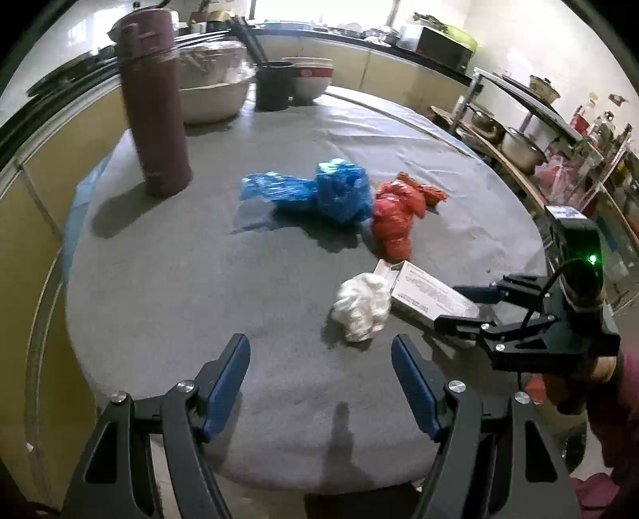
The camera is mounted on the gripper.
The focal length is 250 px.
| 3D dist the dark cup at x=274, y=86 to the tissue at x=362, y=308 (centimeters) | 43.6 |
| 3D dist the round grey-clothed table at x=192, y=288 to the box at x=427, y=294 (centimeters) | 20.6 |
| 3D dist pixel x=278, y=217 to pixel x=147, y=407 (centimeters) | 21.0 |
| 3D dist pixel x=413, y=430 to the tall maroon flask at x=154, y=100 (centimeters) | 36.2 |
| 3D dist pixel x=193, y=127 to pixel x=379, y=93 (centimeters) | 133.9 |
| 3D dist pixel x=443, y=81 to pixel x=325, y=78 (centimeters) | 131.2 |
